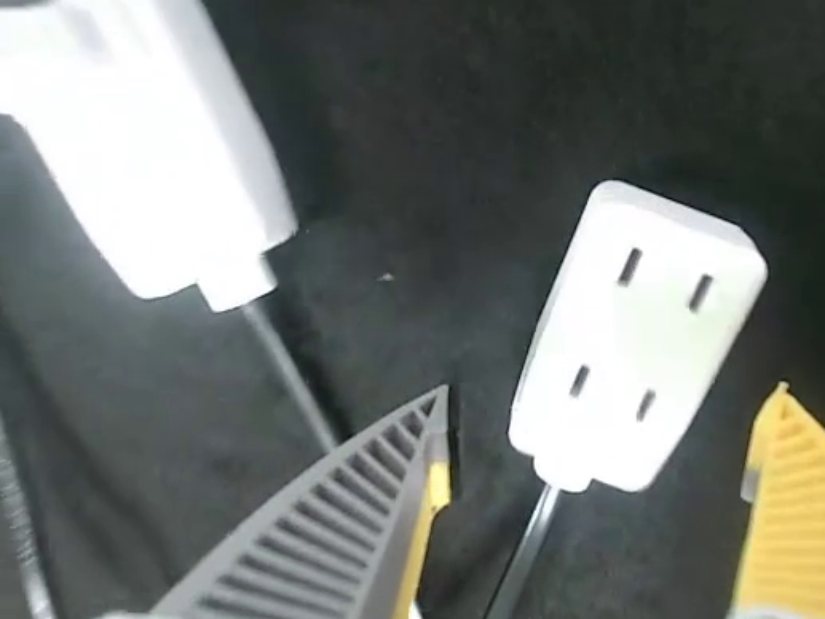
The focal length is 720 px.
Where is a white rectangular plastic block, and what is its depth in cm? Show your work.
Location: (122, 86)
Edge pixels: (59, 187), (245, 96)
Size in pixels = sqrt((245 - 59)^2 + (187 - 96)^2) = 207 px
True size ≈ 3.6 cm
Depth = focal length * true size / size in pixels = 720 * 3.6 / 207 = 12.5 cm
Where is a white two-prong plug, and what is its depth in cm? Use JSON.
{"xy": [658, 286], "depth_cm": 11.9}
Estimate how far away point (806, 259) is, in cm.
13.5
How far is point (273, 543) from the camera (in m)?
0.089
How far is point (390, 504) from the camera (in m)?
0.098
